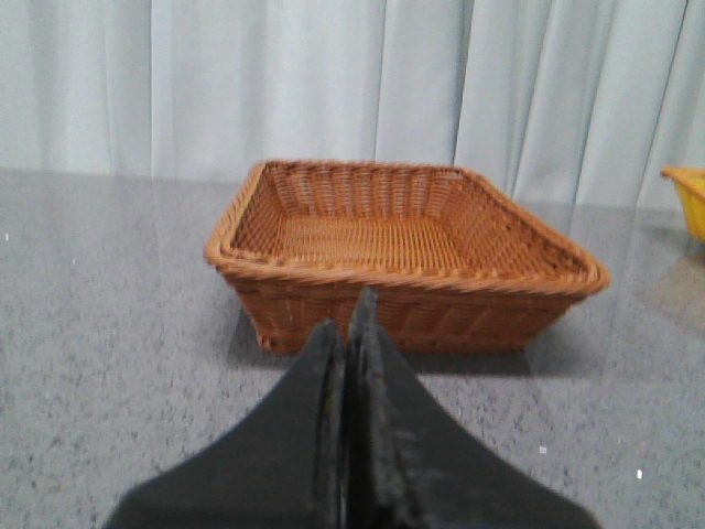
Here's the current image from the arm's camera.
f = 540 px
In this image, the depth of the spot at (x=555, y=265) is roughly 368 mm.
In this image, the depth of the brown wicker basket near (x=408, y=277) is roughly 294 mm.
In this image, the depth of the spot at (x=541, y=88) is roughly 755 mm.
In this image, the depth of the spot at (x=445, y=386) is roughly 314 mm.
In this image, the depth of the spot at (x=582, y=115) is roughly 786 mm.
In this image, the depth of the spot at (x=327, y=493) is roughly 67 mm.
